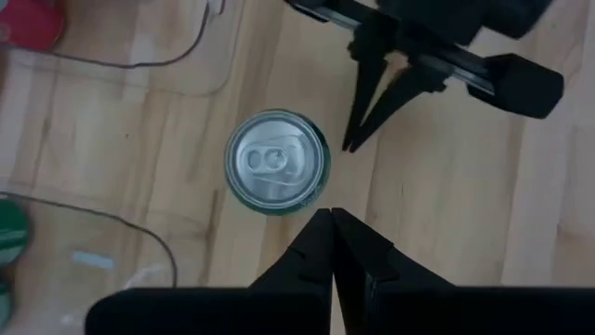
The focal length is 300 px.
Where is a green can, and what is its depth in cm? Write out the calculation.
Position in the image: (277, 154)
Endpoints: (225, 162), (329, 162)
Span in pixels = 329 - 225 = 104 px
True span ≈ 5.8 cm
Distance from the camera = focal length · true span / span in pixels = 300 · 5.8 / 104 = 16.7 cm
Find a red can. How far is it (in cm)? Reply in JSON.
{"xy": [32, 18], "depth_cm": 25.7}
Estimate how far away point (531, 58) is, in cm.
29.5
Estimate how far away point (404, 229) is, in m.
0.287
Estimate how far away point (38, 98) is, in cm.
29.3
